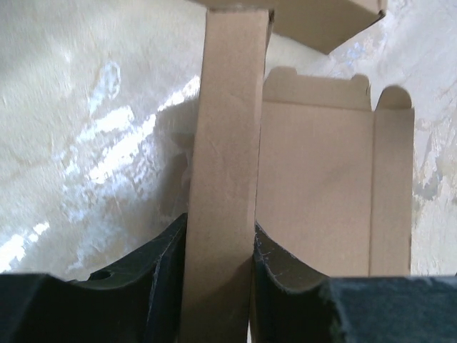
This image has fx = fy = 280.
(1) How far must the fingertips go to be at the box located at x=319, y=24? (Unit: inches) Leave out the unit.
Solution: 5.9
